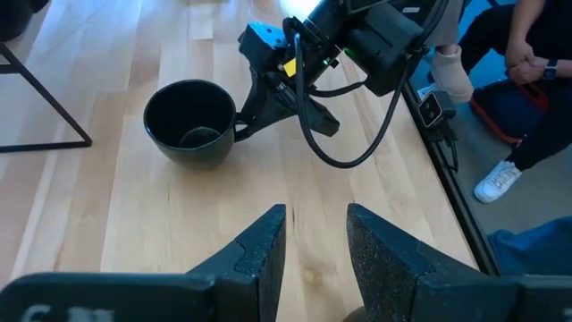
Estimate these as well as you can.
Gripper needs to go left or right to reach the black-inside mug located at (189, 116)?
I'd say left.
By how much should the gripper move forward to bring its tips level with the black-inside mug located at (189, 116)? Roughly is fine.
That'd be 13 inches.
